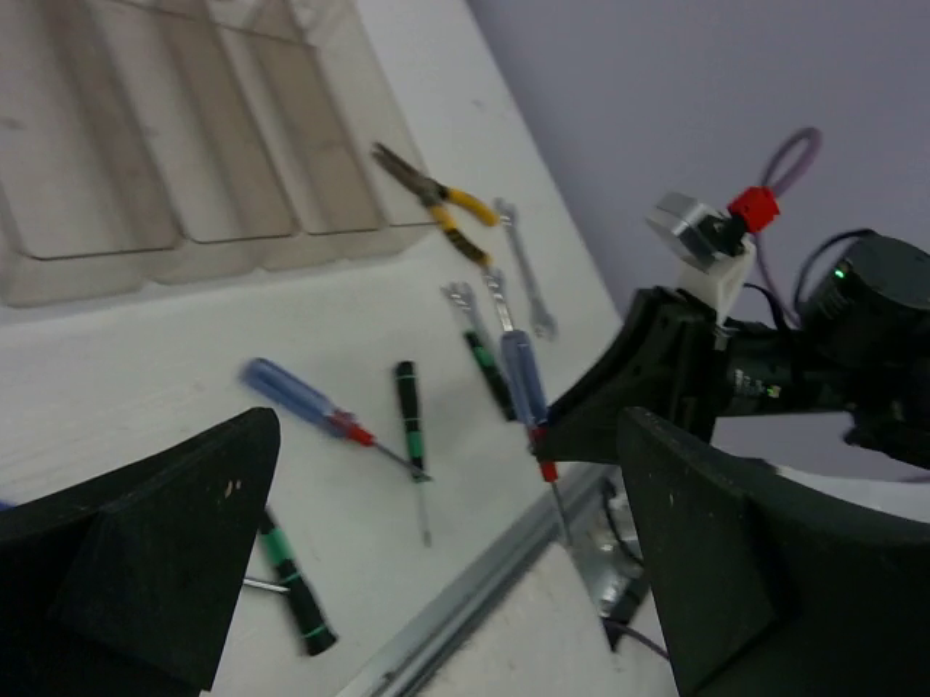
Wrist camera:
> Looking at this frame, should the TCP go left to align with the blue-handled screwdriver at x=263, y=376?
yes
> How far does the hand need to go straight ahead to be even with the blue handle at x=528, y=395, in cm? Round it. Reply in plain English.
Along where the gripper points, the separation between its tips and the blue handle at x=528, y=395 is 12 cm.
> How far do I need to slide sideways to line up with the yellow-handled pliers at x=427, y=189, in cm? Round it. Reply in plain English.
The off-center distance of the yellow-handled pliers at x=427, y=189 from the gripper centerline is 3 cm to the left.
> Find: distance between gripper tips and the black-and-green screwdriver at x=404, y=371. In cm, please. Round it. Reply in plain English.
The black-and-green screwdriver at x=404, y=371 lies roughly 31 cm from the fingertips.
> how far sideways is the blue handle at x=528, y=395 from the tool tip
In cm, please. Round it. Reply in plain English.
Centering the tool tip on the blue handle at x=528, y=395 calls for a sideways translation of 4 cm to the right.
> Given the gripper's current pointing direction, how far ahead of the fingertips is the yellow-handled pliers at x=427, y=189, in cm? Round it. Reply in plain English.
Looking down the gripper's axis, the fingertips are behind the yellow-handled pliers at x=427, y=189 by 39 cm.
